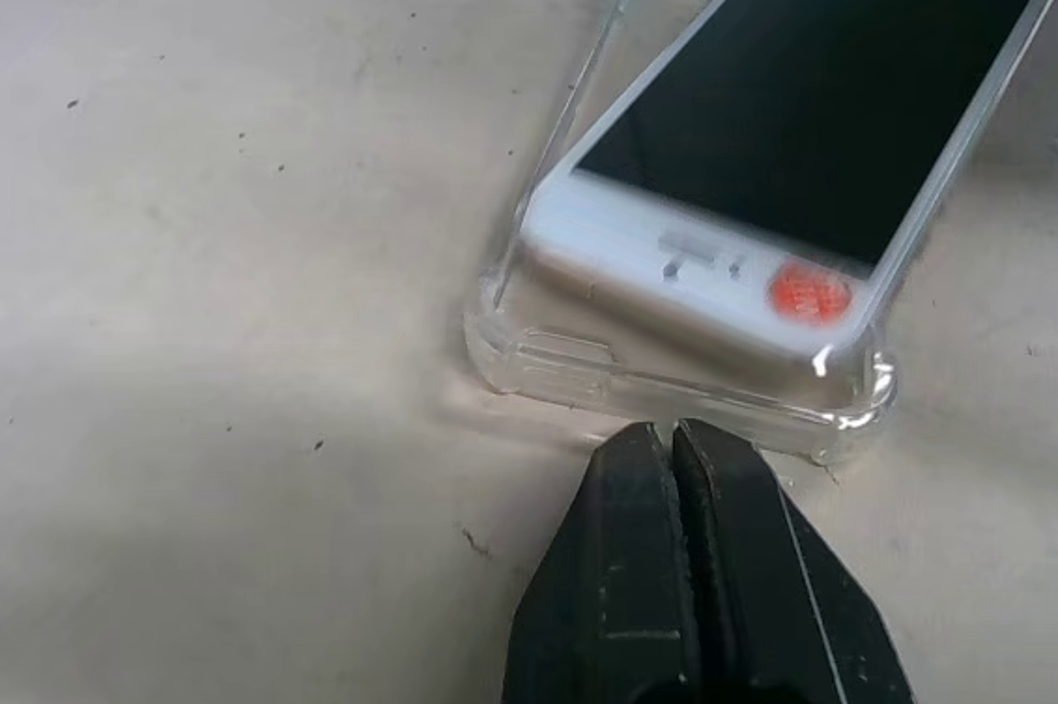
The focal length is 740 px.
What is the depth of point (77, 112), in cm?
13.8
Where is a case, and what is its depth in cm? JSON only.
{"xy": [543, 340], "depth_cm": 11.2}
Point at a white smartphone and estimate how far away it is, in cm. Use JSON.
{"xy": [750, 197], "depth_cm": 11.4}
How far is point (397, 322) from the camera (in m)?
0.114
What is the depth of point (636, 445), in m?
0.093
